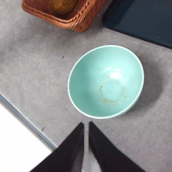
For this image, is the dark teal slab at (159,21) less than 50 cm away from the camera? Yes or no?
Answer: yes
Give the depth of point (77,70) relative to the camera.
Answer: about 29 cm
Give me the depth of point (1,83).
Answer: about 43 cm
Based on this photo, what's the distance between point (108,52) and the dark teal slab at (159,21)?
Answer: about 12 cm
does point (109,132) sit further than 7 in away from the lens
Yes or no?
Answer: yes
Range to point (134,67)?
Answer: about 26 cm
